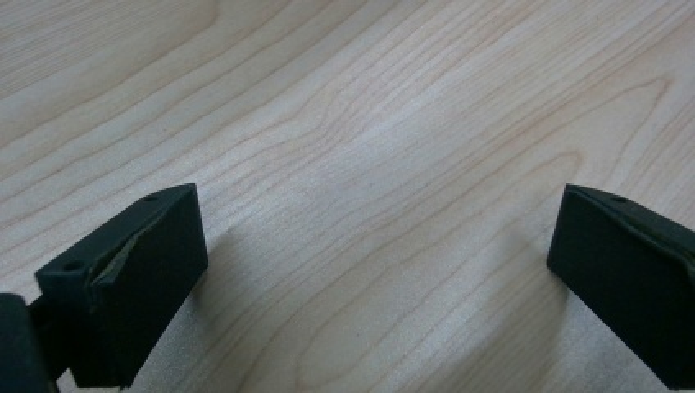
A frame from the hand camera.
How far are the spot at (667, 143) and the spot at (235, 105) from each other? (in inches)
~7in
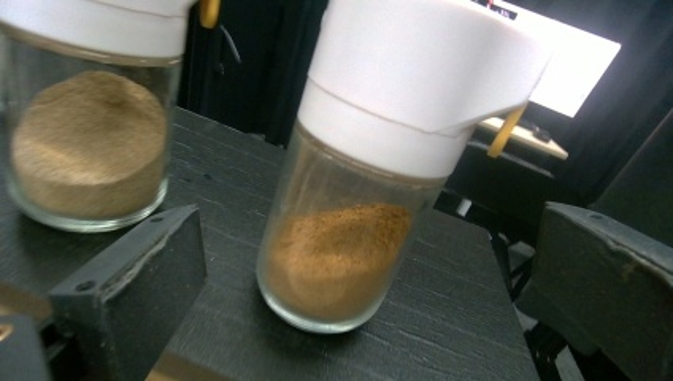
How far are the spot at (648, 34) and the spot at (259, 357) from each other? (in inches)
~93in
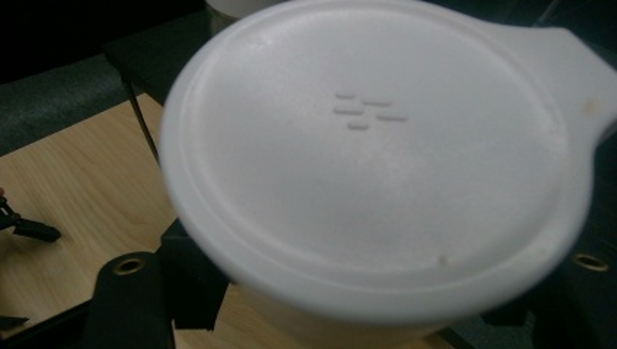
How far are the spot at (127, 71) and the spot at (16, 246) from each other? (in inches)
~12in
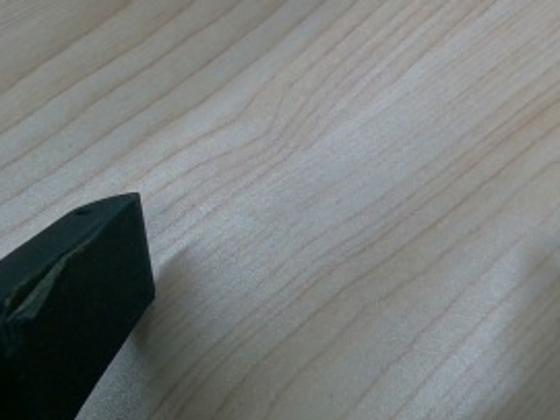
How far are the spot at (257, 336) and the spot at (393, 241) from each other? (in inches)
~2in
